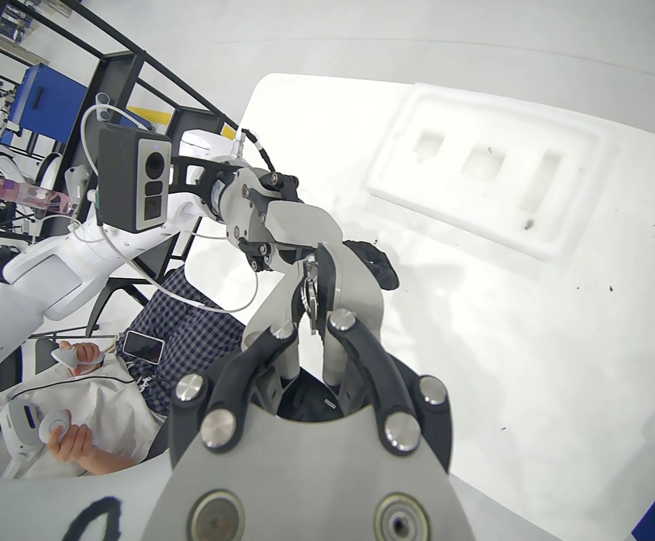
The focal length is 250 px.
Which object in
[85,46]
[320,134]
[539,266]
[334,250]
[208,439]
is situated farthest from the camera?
[85,46]

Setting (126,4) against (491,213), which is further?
(126,4)

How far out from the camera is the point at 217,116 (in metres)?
0.965

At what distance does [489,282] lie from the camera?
1.251 ft

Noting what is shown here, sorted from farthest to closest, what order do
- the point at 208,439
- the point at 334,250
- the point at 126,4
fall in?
the point at 126,4, the point at 334,250, the point at 208,439

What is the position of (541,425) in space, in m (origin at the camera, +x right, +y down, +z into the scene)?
(0.331, 0.249, 0.330)

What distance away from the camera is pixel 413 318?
1.388 feet

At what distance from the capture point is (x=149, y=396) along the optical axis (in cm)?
67.4

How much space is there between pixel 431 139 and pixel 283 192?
1.140 ft

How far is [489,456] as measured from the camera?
1.155 ft

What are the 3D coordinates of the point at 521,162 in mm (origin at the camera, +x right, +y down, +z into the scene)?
(308, -148, 353)

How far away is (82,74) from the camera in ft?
7.409

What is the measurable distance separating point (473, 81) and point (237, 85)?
1.380 meters

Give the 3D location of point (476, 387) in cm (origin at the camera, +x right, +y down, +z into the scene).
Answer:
(24.9, 20.4, 37.3)

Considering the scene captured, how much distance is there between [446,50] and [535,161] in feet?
3.537

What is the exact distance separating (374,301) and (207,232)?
653mm

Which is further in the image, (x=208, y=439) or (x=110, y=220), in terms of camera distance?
(x=110, y=220)

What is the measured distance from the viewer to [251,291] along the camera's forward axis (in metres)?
0.571

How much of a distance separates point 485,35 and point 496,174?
1126 mm

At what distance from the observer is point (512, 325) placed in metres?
0.362

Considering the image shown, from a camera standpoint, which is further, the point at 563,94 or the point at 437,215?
the point at 563,94

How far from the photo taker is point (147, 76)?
2.034 metres

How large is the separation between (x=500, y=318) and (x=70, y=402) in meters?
1.017
